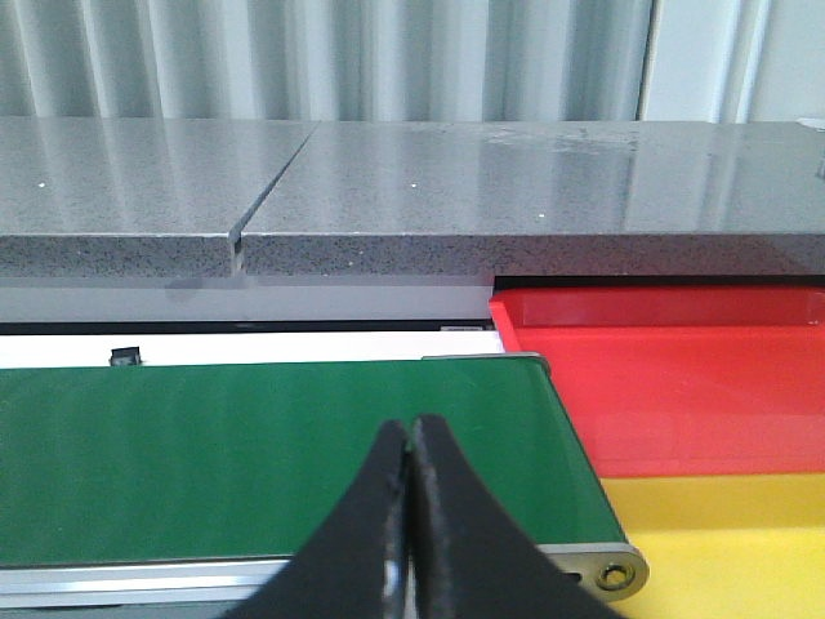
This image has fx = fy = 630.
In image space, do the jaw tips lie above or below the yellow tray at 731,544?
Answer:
Above
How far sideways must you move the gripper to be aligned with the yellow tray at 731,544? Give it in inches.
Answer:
Right: 7 inches
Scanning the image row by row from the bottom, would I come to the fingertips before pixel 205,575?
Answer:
No
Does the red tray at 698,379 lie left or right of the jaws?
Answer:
Right
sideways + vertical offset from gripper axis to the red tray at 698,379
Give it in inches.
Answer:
Right: 9 inches, then down: 6 inches
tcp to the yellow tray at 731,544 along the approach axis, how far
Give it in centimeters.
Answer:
18 centimeters
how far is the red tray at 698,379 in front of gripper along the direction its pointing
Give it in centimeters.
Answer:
34 centimeters
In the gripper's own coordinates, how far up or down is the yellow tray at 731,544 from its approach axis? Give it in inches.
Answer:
Down: 7 inches
